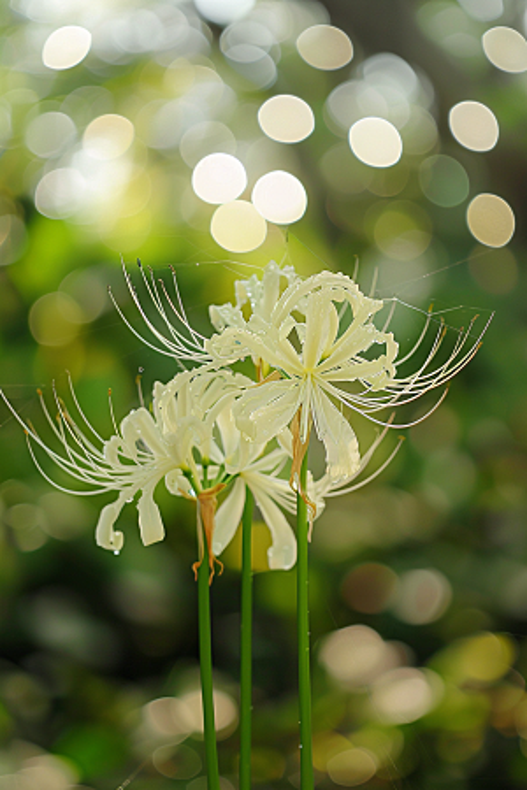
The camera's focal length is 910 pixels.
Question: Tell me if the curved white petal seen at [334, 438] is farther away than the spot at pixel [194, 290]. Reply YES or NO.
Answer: NO

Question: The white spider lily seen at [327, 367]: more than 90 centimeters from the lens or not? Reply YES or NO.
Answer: NO

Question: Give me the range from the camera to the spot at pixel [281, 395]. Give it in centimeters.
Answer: around 41.4 centimeters

